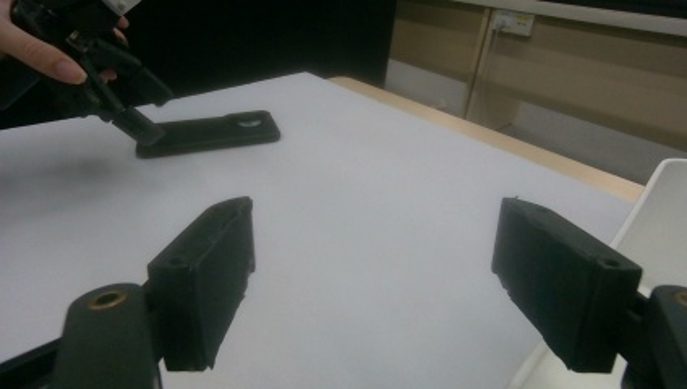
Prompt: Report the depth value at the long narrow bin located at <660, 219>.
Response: 23.5 cm.

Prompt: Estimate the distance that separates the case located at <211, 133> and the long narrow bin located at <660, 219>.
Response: 42.8 cm.

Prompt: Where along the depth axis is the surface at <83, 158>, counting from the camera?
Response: 38.4 cm.

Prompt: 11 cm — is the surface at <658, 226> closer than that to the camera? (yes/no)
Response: No.

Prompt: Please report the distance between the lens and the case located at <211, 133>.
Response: 42.6 cm.

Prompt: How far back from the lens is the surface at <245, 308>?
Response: 23.5 cm.

